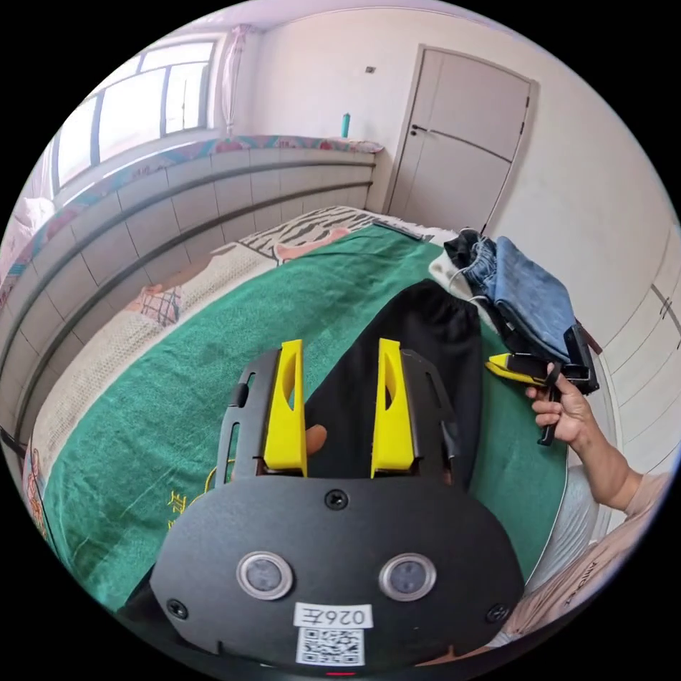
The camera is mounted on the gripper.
> Checking: how far is the spot at (358, 321) from the spot at (426, 217), in inches?
102.5 inches.
> Say the depth of the spot at (426, 217). In inches, please.
86.9 inches.
> whether the spot at (177, 233) is farther from the viewer than the spot at (358, 321)
Yes.
> Estimate the distance between the camera and the spot at (218, 280). In inches, please.
18.7 inches.
> Is the spot at (192, 455) further away from the camera than the spot at (490, 199)?
No.
> Determine the distance from the spot at (495, 310) to the spot at (218, 280). In inches, please.
30.8 inches.
> Say the depth of the spot at (495, 310). In inches, please.
18.8 inches.
> If you measured straight from the spot at (490, 199) to the spot at (192, 455) with a ruler, what would you get, in inches?
119.0 inches.
